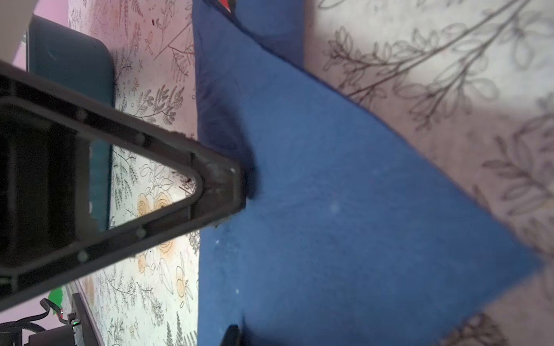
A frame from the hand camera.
Q1. Guess how far pixel [416, 91] is from the lens. Give it in mm. No need to be exact. Reply in plain English.
A1. Roughly 68 mm.

Q2. Please tell me the depth of pixel [295, 176] as seen from the camera. Give it in mm. No need to be exact. Reply in plain English.
A2. That's 81 mm.

Q3. What's the z-distance of pixel [183, 317] from the camera (mm)? No need to be exact. Reply in plain English.
A3. Approximately 155 mm.

Q4. So how far away from us is pixel [110, 315] in this picture (mm)? No need to be exact. Reply in plain English.
A4. I'd estimate 283 mm.

Q5. How far does the camera sit from pixel [0, 223] (mm)? No need to be exact. Reply in plain English.
A5. 67 mm, roughly.

Q6. Find out if pixel [390, 109] is farther than 45 mm from the camera
True or false?
A6. True

Q7. pixel [16, 207] further than 120 mm from cam
True or false?
A7. False

